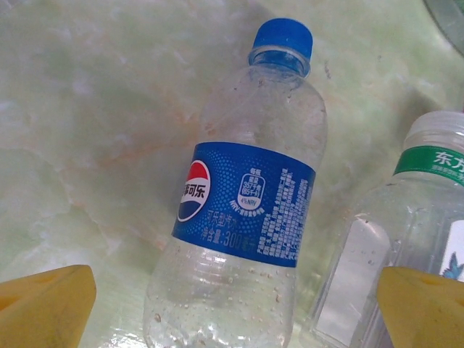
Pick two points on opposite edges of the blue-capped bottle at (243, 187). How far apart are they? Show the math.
Real span ≈ 5.1 cm
Edge pixels: (188, 177), (309, 199)
Span in the image = √((309 - 188)² + (199 - 177)²) = 123 px
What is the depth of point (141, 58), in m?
0.152
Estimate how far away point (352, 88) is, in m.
0.190
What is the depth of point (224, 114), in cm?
12.2
